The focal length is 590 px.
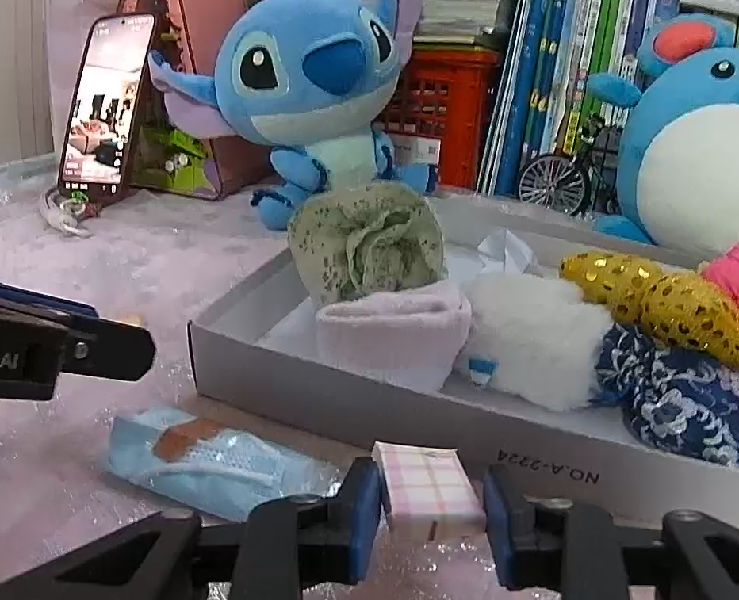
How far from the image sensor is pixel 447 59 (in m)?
0.493

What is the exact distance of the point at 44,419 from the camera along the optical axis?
22.2 centimetres

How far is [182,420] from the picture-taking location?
0.704 feet

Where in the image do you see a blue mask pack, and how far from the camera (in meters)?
[208, 453], 0.198 meters

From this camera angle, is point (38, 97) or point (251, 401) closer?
point (251, 401)

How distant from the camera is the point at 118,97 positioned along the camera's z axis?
44.7 cm

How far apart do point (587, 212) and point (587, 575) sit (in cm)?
49.6

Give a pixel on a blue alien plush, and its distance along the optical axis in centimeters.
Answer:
(312, 89), 39.5 centimeters

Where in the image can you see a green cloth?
[369,243]

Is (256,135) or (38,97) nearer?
(256,135)

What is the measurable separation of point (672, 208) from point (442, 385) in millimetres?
240

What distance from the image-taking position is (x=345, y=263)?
0.281 m

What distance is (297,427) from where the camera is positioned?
0.232 m

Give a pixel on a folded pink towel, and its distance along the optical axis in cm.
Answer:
[395,334], 23.1 cm

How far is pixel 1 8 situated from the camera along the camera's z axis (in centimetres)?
42.8

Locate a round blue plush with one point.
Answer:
(732,144)

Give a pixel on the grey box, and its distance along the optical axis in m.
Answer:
(541, 465), 0.193 m

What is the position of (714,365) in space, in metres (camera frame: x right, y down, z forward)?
(0.150, 0.028, 0.225)

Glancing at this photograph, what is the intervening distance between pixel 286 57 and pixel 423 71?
0.570 feet

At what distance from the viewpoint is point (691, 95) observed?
36.2 cm

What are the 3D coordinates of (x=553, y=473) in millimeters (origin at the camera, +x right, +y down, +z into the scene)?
(64, 60, 193)

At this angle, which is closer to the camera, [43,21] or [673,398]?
[673,398]

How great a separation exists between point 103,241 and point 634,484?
0.369 meters
